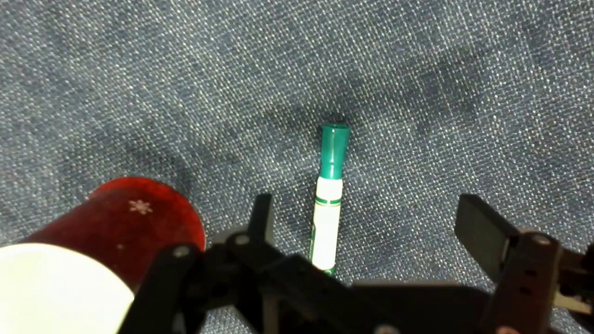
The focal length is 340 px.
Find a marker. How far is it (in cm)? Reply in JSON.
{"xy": [335, 131], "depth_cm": 20.7}
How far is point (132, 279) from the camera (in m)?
0.159
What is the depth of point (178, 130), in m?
0.222
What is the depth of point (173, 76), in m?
0.210
